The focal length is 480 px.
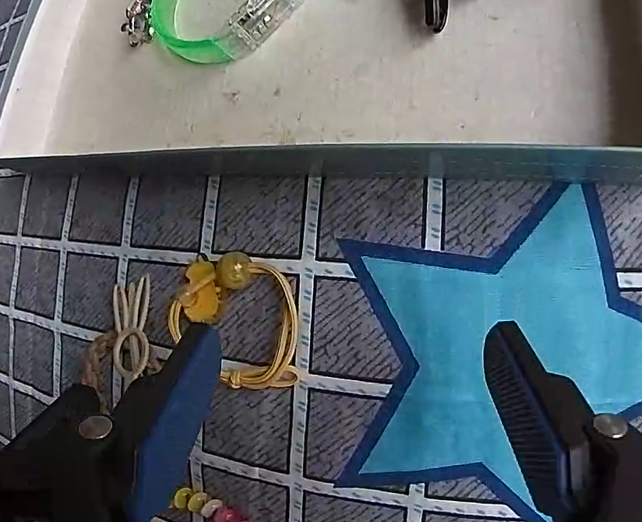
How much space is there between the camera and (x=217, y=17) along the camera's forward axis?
18.9 centimetres

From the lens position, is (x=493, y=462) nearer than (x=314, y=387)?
Yes

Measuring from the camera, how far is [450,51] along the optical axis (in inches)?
6.01

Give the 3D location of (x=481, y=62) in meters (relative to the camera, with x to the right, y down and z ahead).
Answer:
(0.055, -0.068, 0.149)

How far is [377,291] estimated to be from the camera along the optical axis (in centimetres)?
15.8

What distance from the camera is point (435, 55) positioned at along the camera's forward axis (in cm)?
15.4

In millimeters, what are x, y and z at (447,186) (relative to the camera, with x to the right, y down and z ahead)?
(42, -24, 153)

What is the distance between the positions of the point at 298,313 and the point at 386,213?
46 millimetres

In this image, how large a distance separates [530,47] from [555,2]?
0.023 m

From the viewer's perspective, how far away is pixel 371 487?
152 millimetres

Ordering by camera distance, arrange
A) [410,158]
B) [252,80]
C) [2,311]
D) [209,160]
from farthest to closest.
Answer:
[2,311] > [252,80] > [209,160] > [410,158]

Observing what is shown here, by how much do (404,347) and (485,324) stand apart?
0.027 meters

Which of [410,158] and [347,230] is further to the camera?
[347,230]

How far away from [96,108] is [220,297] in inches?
4.77

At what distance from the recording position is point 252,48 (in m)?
0.179

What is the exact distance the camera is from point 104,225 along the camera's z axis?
0.203 m

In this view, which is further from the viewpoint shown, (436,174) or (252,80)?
(252,80)

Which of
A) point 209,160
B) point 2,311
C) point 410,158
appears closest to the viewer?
point 410,158

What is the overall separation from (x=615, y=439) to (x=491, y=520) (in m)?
0.088

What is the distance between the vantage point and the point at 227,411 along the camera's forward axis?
0.172 meters

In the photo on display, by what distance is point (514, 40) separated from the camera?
14.5cm

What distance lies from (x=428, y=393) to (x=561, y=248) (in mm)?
63

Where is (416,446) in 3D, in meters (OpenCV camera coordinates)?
(0.030, 0.062, 0.148)
